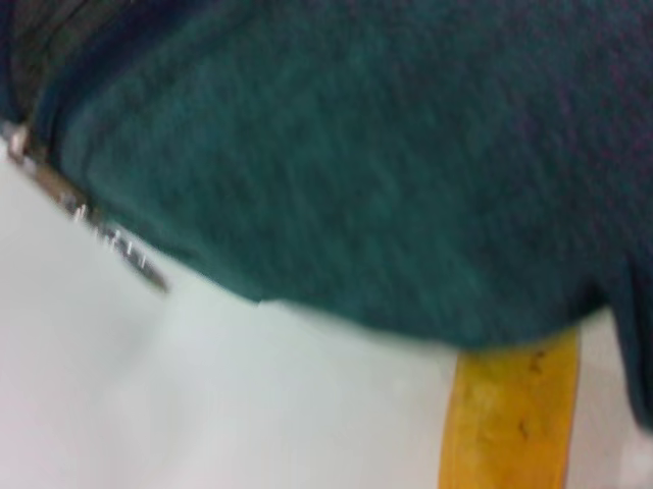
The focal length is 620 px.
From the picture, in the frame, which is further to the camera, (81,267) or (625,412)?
(81,267)

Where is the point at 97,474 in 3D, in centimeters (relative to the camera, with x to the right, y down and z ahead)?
(-9.3, 9.0, 24.7)

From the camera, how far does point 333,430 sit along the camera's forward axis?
0.750 ft

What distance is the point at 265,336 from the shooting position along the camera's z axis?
244 mm

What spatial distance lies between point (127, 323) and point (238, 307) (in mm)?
50

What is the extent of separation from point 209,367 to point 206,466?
0.121ft

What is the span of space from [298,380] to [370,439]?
0.035 m

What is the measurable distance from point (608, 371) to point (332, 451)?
0.101 meters

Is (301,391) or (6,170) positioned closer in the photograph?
(301,391)

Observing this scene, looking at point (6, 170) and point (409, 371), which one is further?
point (6, 170)

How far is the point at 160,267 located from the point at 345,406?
10.0 cm

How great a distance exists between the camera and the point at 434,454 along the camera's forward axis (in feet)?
0.720

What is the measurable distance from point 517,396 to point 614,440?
3.6 centimetres

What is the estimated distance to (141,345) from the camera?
25.7cm

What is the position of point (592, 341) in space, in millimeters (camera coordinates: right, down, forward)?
(91, 34, 220)

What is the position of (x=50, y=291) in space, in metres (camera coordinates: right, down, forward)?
(-0.124, 0.020, 0.273)

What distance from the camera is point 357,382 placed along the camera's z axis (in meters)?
0.231

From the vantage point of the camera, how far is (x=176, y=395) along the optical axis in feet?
0.813

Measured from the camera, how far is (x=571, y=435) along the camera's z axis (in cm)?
21.1

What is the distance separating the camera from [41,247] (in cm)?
28.0

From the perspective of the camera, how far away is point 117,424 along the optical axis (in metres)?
0.251
